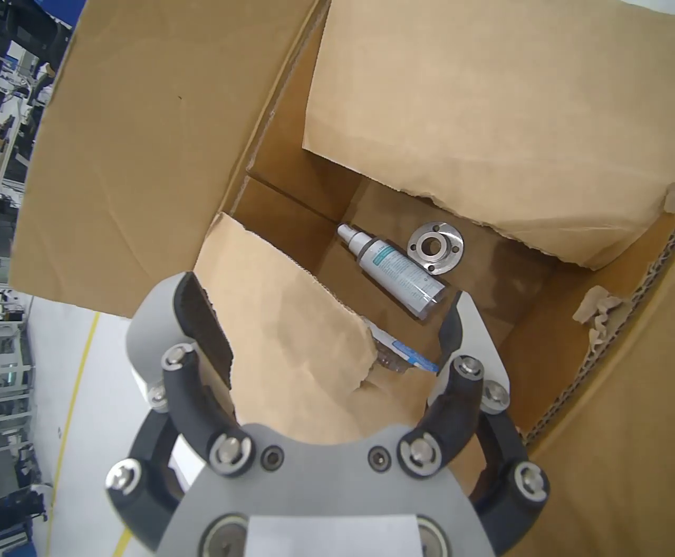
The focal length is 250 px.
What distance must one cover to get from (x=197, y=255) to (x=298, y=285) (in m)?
0.122

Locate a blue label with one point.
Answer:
(404, 356)

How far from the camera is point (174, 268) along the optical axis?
215mm

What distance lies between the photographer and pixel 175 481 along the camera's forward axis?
6.9 centimetres

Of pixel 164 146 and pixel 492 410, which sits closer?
pixel 492 410

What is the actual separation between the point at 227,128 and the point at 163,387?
0.649 feet

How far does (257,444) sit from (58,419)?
4.178m

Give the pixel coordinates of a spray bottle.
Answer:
(393, 271)

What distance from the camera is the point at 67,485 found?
7.776 feet

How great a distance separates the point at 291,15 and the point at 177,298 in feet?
0.761

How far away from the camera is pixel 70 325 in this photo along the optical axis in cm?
246.2

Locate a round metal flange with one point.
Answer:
(436, 246)

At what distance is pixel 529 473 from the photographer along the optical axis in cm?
6.3

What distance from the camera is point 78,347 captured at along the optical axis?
2.307 metres

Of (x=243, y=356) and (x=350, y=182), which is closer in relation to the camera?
(x=243, y=356)

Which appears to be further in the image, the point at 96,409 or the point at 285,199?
the point at 96,409

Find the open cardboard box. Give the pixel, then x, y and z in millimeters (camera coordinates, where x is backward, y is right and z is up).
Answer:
(157, 132), at (-177, -125, 109)

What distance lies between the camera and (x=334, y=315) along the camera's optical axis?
14.1 cm

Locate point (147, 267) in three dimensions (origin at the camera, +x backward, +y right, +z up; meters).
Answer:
(-0.205, -0.150, 0.012)

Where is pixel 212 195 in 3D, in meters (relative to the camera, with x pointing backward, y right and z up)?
(-0.209, -0.097, 0.073)

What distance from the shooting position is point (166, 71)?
0.165 metres
